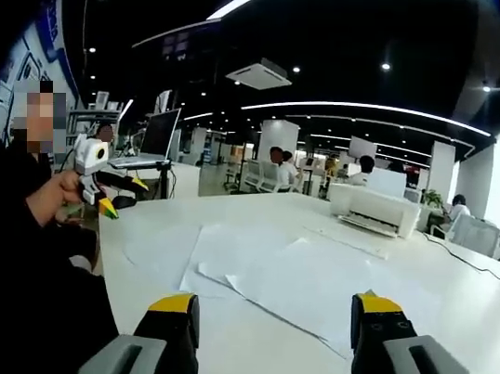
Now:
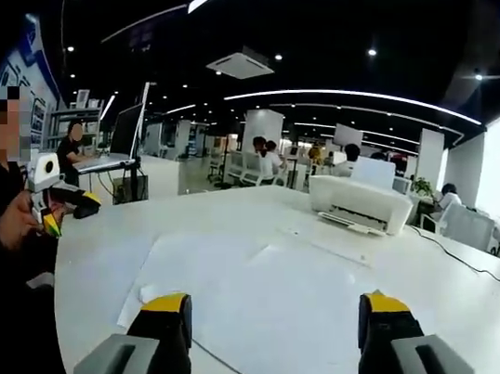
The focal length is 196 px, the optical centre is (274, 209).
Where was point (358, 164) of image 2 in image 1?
[372, 175]
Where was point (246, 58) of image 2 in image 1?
[265, 70]
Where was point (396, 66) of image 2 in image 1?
[408, 79]
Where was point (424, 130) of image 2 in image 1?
[435, 142]
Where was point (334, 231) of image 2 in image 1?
[352, 232]
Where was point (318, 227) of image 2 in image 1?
[339, 228]
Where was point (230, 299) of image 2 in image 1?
[275, 274]
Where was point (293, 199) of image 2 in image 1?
[313, 205]
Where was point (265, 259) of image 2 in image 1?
[298, 248]
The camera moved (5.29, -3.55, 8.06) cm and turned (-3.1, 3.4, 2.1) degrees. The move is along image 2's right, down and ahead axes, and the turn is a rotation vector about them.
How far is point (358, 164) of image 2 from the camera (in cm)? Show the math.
Match in image 1: (372, 175)
Lens distortion: too large to triangulate
Depth by eye ~ 94.4 cm
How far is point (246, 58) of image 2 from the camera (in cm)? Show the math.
Match in image 1: (265, 70)
Lens distortion: too large to triangulate
Depth by eye ~ 243.0 cm
